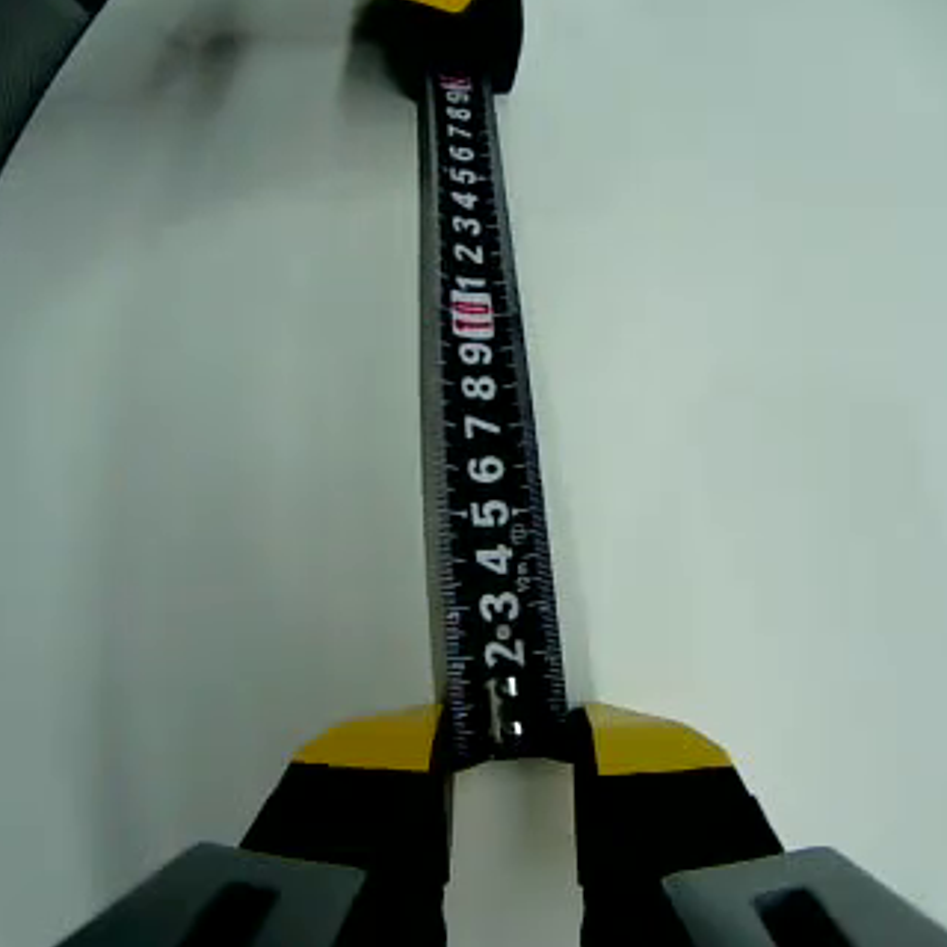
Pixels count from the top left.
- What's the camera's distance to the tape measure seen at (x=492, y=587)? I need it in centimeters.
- 12.3 cm
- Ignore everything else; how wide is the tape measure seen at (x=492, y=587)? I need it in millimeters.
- 22 mm
